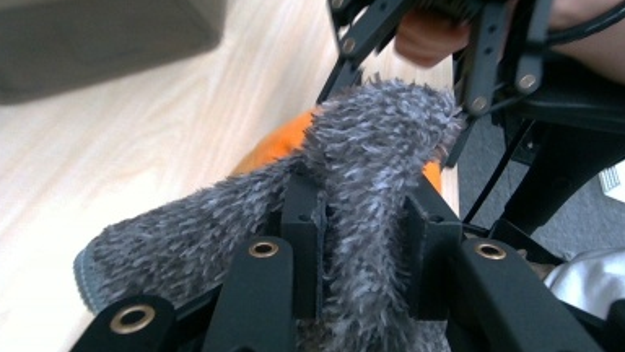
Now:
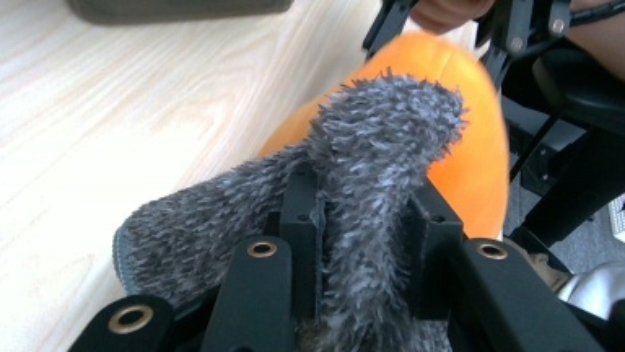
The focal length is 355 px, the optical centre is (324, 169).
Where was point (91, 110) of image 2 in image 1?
[4, 208]
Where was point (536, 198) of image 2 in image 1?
[523, 168]
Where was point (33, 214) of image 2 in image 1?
out of view
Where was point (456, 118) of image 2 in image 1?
moved
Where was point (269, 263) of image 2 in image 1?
on the gripper
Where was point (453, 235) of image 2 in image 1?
on the gripper
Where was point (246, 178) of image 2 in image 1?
moved
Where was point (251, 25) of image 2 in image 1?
[179, 72]
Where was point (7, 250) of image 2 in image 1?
out of view
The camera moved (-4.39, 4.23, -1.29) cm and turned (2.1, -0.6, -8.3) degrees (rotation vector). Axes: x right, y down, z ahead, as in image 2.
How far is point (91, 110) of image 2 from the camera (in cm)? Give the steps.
Same point in image 1: (4, 208)
Lens distortion: small
With the camera's turn undone = (4, 208) rotated by (-2.1, 0.6, 8.3) degrees = (7, 175)
Shift in x = 7 - 91 = -84 px
Pixels from centre = 7 - 324 = -317 px
Depth = (focal length × move right - pixels from centre × move ahead) / shift = (355 × (-4.39) - (-317) × (-1.29)) / (-84) = (-1558.45 - 408.93) / (-84) = -1967.38 / (-84) = 23.4 cm
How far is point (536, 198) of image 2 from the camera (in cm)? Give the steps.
Same point in image 1: (523, 168)
Lens distortion: small
With the camera's turn undone = (523, 168) rotated by (-2.1, 0.6, 8.3) degrees = (525, 210)
Shift in y = 210 - 198 = 12 px
Pixels from centre = 210 - 169 = 41 px
Depth = (focal length × move down - pixels from centre × move ahead) / shift = (355 × 4.23 - 41 × (-1.29)) / 12 = (1501.65 - (-52.89)) / 12 = 1554.54 / 12 = 129.5 cm
